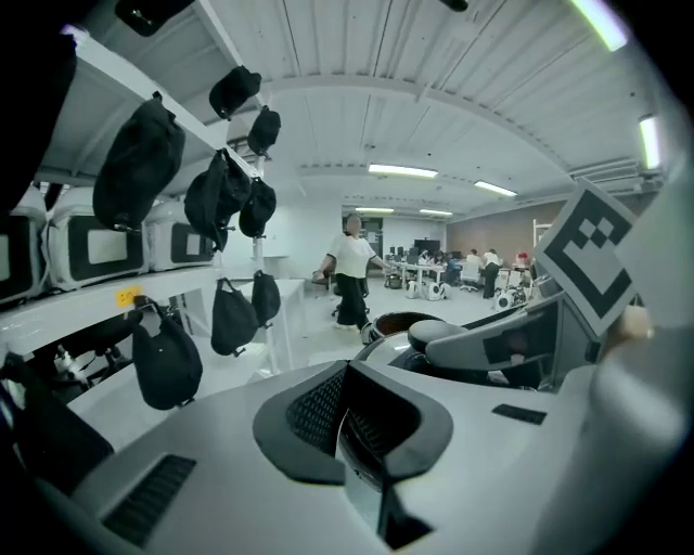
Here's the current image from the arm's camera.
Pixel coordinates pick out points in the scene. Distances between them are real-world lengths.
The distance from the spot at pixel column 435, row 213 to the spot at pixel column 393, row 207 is 4.8 feet.
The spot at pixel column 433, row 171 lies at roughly 7.4 feet from the camera.
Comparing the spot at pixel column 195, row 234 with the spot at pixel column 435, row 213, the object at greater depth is the spot at pixel column 435, row 213.
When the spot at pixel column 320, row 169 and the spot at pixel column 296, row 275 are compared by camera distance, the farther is the spot at pixel column 296, row 275.
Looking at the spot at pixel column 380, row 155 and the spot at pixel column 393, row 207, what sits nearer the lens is the spot at pixel column 380, row 155.
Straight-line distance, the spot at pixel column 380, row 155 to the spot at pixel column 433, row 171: 3.3 feet.
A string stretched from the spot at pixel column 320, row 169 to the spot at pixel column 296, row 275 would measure 9.0 feet.
